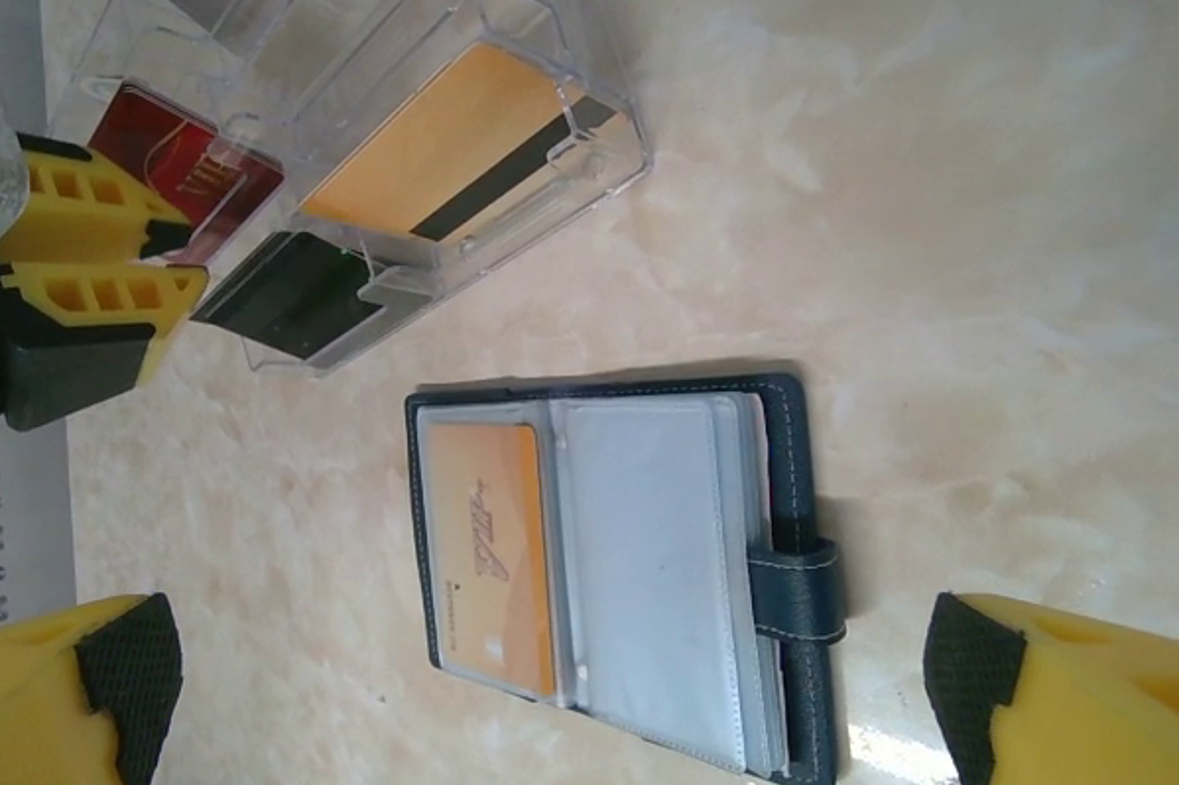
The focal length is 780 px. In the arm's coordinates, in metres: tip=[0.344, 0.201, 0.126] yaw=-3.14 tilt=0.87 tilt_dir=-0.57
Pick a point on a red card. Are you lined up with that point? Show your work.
Red card: pixel (152, 136)
Where the gripper would land if lowered vertically: (906, 486)
Offset right in the image ≈ -0.208 m
Offset up in the image ≈ 0.099 m
Image right, in the arm's axes = (cos(yaw), sin(yaw)) = (cos(-3.14), sin(-3.14)) = (-1.000, -0.002)
Image up, in the arm's axes = (-sin(yaw), cos(yaw)) = (0.002, -1.000)
Move = offset right · image right + offset up · image up = -0.208 · (-1.000, -0.002) + 0.099 · (0.002, -1.000) = (0.208, -0.099) m
Target = tip + move = (0.344, 0.201) + (0.208, -0.099) = (0.552, 0.102) m
Distance to move = √(0.208² + (-0.099)²) = 0.230 m
Lined up (within 0.02 m)? 0.230 ≥ 0.02, so no
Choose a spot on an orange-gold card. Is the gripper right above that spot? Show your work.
Orange-gold card: pixel (491, 569)
Where the gripper would land if lowered vertically: (906, 486)
Offset right in the image ≈ -0.128 m
Offset up in the image ≈ -0.045 m
Image right, in the arm's axes = (cos(yaw), sin(yaw)) = (cos(-3.14), sin(-3.14)) = (-1.000, -0.002)
Image up, in the arm's axes = (-sin(yaw), cos(yaw)) = (0.002, -1.000)
Move = offset right · image right + offset up · image up = -0.128 · (-1.000, -0.002) + (-0.045) · (0.002, -1.000) = (0.128, 0.045) m
Target = tip + move = (0.344, 0.201) + (0.128, 0.045) = (0.472, 0.246) m
Distance to move = √(0.128² + 0.045²) = 0.136 m
Lined up (within 0.02 m)? 0.136 ≥ 0.02, so no
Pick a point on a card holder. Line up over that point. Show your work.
Card holder: pixel (687, 599)
Where the gripper would land if lowered vertically: (906, 486)
Offset right in the image ≈ -0.050 m
Offset up in the image ≈ -0.035 m
Image right, in the arm's axes = (cos(yaw), sin(yaw)) = (cos(-3.14), sin(-3.14)) = (-1.000, -0.002)
Image up, in the arm's axes = (-sin(yaw), cos(yaw)) = (0.002, -1.000)
Move = offset right · image right + offset up · image up = -0.050 · (-1.000, -0.002) + (-0.035) · (0.002, -1.000) = (0.050, 0.035) m
Target = tip + move = (0.344, 0.201) + (0.050, 0.035) = (0.394, 0.236) m
Distance to move = √(0.050² + 0.035²) = 0.061 m
Already lined up (within 0.02 m)? 0.061 ≥ 0.02, so no
